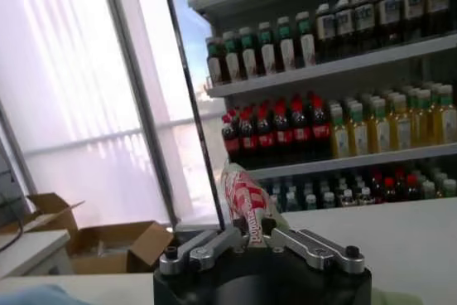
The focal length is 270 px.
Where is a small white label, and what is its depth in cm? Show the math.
Location: (286, 44)
Opposite edges: (286, 39), (288, 69)
Apparent size = sqrt((288 - 286)^2 + (69 - 39)^2) = 30 px
Actual size ≈ 11.0 cm
Depth = focal length * actual size / apparent size = 270 * 11.0 / 30 = 99.0 cm
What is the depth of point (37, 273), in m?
0.687
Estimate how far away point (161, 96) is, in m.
1.850
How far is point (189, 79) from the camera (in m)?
0.987
